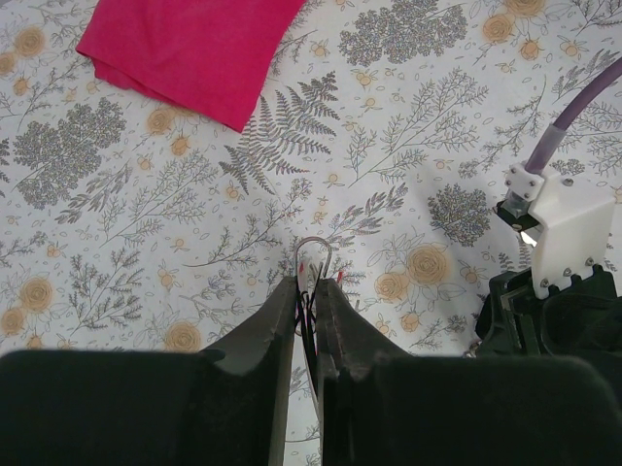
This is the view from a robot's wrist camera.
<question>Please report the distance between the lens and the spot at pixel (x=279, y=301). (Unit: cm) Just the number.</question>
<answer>11.2</answer>
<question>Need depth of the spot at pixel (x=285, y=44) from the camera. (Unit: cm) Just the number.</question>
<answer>40.7</answer>
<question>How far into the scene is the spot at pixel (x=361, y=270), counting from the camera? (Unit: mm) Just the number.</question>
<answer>376</answer>
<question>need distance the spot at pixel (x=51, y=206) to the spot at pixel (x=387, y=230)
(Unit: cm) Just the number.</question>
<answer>37.8</answer>
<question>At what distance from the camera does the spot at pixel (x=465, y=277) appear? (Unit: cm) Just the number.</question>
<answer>36.2</answer>
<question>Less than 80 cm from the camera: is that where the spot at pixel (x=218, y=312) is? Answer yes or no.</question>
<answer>Yes.</answer>
